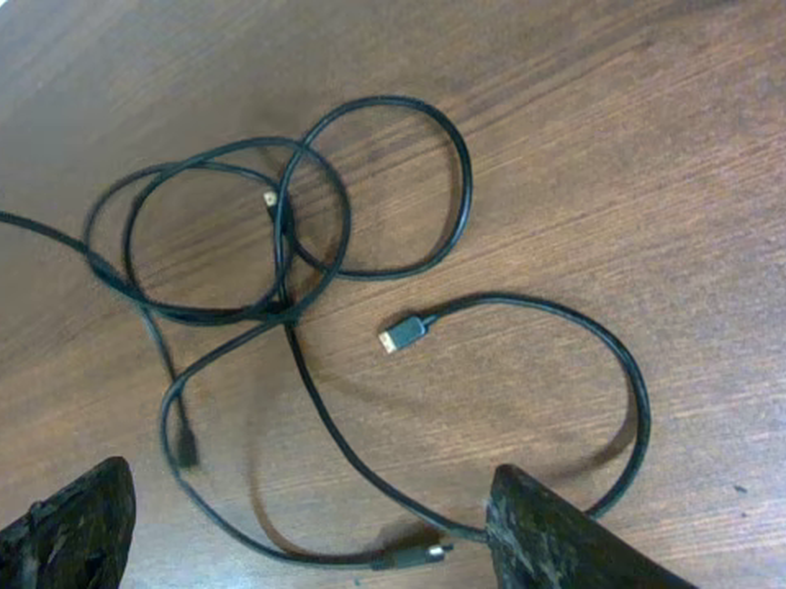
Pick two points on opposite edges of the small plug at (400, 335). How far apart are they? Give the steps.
Physical size: about 2.8 cm
Opposite edges: (384, 345), (423, 322)
Size in the image = sqrt((423 - 384)^2 + (345 - 322)^2) = 45 px
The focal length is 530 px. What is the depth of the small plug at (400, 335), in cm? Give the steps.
Depth = focal length * physical size / size in the image = 530 * 2.8 / 45 = 33.0 cm
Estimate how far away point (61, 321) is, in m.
0.49
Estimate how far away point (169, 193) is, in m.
0.44
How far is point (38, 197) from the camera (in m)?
0.53
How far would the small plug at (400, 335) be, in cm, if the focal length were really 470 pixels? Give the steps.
Depth = focal length * physical size / size in the image = 470 * 2.8 / 45 = 29.2 cm
